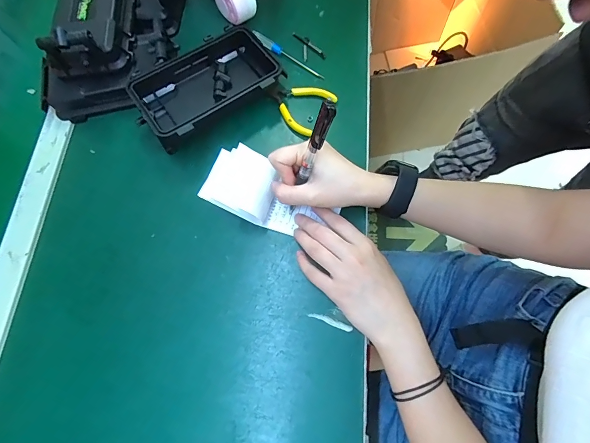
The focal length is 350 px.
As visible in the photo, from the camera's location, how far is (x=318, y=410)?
34.7cm

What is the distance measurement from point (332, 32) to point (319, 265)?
0.347 metres

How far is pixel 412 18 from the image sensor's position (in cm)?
114.9

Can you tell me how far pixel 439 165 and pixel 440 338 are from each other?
501 mm

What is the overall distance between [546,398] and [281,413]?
23.0cm

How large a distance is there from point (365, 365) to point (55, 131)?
495mm

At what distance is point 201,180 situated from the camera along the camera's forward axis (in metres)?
0.437

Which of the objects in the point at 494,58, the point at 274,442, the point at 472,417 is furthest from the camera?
the point at 494,58

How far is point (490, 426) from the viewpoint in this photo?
0.373m

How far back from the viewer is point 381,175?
1.285ft

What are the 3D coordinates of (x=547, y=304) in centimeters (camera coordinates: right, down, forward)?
(29.7, 9.7, 40.8)

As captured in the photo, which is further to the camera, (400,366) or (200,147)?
(200,147)

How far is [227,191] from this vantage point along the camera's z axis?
41.5 centimetres

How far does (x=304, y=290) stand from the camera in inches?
15.21

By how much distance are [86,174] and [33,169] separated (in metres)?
0.074

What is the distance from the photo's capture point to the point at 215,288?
394 millimetres

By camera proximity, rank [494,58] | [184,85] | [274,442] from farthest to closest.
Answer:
[494,58], [184,85], [274,442]

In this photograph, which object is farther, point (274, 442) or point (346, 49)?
point (346, 49)

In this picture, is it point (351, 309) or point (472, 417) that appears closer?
point (351, 309)

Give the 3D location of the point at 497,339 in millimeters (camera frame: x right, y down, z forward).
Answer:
(226, 132, 387)

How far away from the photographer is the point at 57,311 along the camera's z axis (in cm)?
39.8

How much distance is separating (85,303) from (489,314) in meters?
0.491

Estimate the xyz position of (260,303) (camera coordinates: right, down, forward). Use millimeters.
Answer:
(-38, 91, 385)
